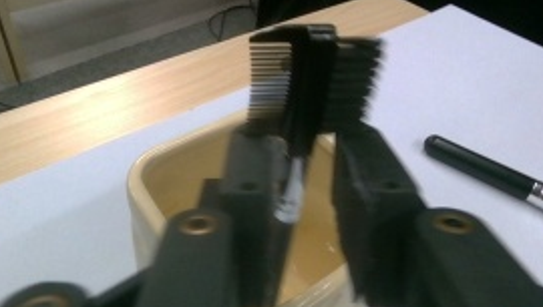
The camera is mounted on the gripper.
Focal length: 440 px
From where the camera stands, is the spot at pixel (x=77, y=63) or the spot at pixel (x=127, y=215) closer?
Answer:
The spot at pixel (x=127, y=215).
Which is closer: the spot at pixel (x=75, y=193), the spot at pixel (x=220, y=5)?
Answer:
The spot at pixel (x=75, y=193).
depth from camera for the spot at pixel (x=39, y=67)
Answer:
Approximately 144 centimeters.
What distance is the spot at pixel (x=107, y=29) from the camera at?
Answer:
Approximately 156 centimeters.
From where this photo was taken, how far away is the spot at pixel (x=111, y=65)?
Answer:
Approximately 154 centimeters.
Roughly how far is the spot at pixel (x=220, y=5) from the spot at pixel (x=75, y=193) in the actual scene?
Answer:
Approximately 181 centimeters.
